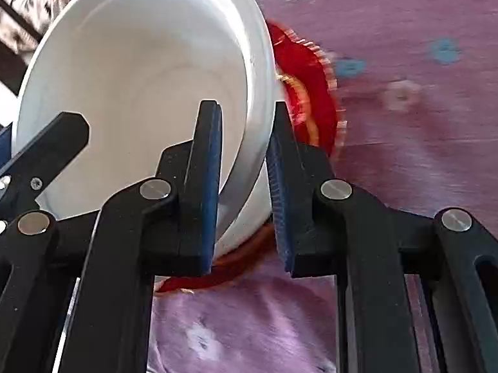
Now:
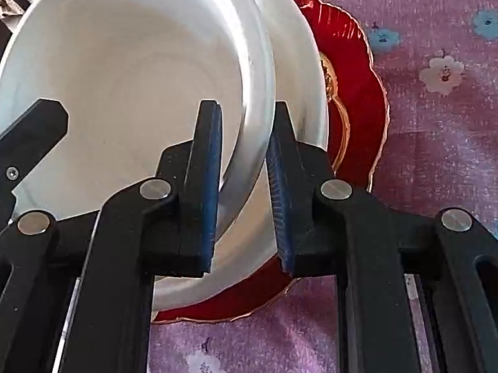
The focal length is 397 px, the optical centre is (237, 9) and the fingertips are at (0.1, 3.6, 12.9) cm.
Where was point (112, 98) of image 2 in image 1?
[130, 117]
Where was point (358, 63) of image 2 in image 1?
[323, 88]
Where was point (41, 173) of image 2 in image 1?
[62, 184]
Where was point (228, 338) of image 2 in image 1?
[221, 313]
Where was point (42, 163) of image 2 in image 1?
[63, 174]
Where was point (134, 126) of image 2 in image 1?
[147, 138]
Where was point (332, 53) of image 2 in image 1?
[306, 80]
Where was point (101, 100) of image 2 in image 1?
[122, 118]
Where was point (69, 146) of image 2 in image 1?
[91, 158]
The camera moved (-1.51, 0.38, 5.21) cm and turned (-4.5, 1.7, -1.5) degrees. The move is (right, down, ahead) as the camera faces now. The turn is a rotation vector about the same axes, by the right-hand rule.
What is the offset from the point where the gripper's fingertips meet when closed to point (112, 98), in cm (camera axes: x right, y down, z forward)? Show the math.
Same point in image 1: (130, 117)
Lens distortion: too large to triangulate
Depth by eye ≈ 18.0 cm
Right of the camera ≈ -6.0 cm
Down from the camera ≈ 4.3 cm
From the fingertips = (right, down, depth) − fingertips = (-6.0, 4.3, 18.0) − (0.1, 3.6, 12.9) = (-6.1, 0.7, 5.1) cm
Between the fingers? no
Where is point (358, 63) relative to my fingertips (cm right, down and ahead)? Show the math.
Same point in image 1: (323, 88)
Lens distortion: small
Corrected for the turn = (323, 88) rotated by (4.5, -1.7, 1.5) degrees = (308, 58)
Parallax in x = 308 − 358 = -50 px
Pixels from centre = 308 − 237 = 71 px
Depth = (focal length × move right − pixels from centre × move ahead) / parallax = (397 × (-1.51) − 71 × 5.21) / (-50) = (-599.47 − 369.91) / (-50) = -969.38 / (-50) = 19.4 cm
Right of the camera ≈ 6.2 cm
Down from the camera ≈ 2.7 cm
From the fingertips = (right, down, depth) − fingertips = (6.2, 2.7, 19.4) − (0.1, 3.6, 12.9) = (6.1, -0.9, 6.5) cm
Between the fingers? no
